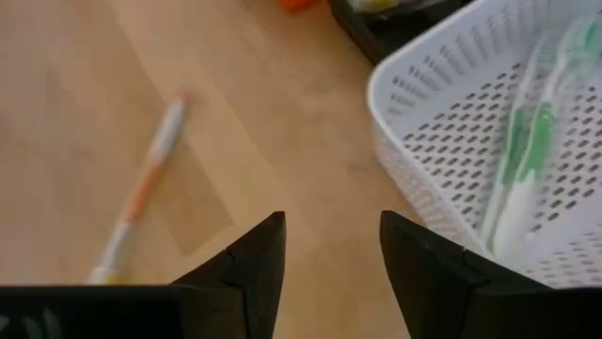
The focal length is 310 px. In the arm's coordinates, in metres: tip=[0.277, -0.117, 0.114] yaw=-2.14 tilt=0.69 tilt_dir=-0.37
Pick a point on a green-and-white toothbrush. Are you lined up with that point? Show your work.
Green-and-white toothbrush: at (542, 60)
Where the gripper would land, going straight down: (343, 246)
Gap right in the picture: about 0.153 m
Gap up in the picture: about 0.131 m
Picture right, in the arm's axes = (cos(yaw), sin(yaw)) = (cos(-2.14), sin(-2.14)) = (-0.539, -0.842)
Picture up, in the arm's axes = (-sin(yaw), cos(yaw)) = (0.842, -0.539)
Move = gap right * picture right + gap up * picture up = 0.153 * (-0.539, -0.842) + 0.131 * (0.842, -0.539) = (0.028, -0.199) m
New position = tip + move = (0.277, -0.117) + (0.028, -0.199) = (0.305, -0.316) m
Length of the move = sqrt(0.028^2 + (-0.199)^2) = 0.201 m
Lined up (within 0.02 m)? 0.201 >= 0.02, so no
